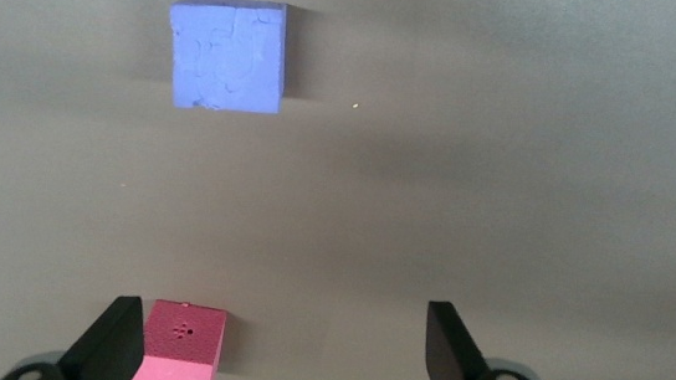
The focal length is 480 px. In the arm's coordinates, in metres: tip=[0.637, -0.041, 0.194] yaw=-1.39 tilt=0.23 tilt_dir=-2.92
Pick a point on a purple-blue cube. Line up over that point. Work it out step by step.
Purple-blue cube: pixel (228, 40)
Going straight down, the gripper lands at: (298, 145)
Offset right in the picture ~ -0.036 m
Offset up in the picture ~ 0.083 m
Picture right, in the arm's axes = (cos(yaw), sin(yaw)) = (cos(-1.39), sin(-1.39)) = (0.180, -0.984)
Picture up, in the arm's axes = (-sin(yaw), cos(yaw)) = (0.984, 0.180)
Move = offset right * picture right + offset up * picture up = -0.036 * (0.180, -0.984) + 0.083 * (0.984, 0.180) = (0.075, 0.050) m
Goal = tip + move = (0.637, -0.041) + (0.075, 0.050) = (0.712, 0.009) m
Length of the move = sqrt(0.075**2 + 0.050**2) = 0.090 m
Lined up already (within 0.02 m)? 0.090 >= 0.02, so no
